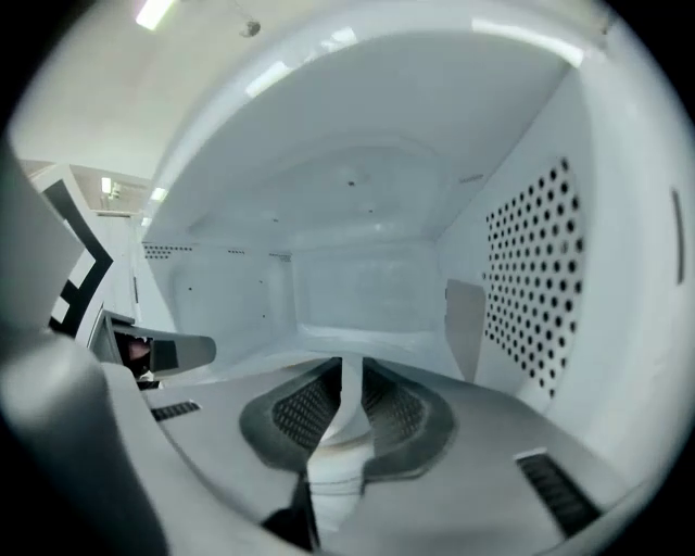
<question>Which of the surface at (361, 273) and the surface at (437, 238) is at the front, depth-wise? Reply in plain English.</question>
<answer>The surface at (437, 238) sits closer.</answer>
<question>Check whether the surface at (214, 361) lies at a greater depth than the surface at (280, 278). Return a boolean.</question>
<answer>false</answer>
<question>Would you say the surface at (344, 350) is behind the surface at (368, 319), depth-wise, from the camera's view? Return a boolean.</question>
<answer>false</answer>
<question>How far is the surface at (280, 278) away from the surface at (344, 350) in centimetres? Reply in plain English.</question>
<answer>Just about 19.9 cm.</answer>
